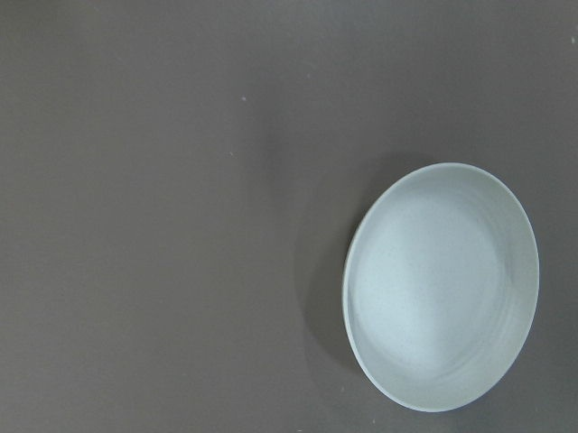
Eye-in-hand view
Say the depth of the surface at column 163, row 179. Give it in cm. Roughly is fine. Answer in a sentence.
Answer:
The camera is 27 cm from the surface at column 163, row 179.
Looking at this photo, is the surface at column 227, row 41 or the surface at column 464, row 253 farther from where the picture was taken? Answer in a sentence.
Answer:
That would be the surface at column 464, row 253.
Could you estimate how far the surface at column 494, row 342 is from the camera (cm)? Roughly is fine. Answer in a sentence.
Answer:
The depth is 37 cm.
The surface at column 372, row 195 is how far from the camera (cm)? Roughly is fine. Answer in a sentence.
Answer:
The surface at column 372, row 195 sits about 34 cm away.
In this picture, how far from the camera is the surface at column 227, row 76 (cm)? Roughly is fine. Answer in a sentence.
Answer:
Its depth is about 28 cm.
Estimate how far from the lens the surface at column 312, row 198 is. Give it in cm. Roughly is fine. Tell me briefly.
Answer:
31 cm, roughly.
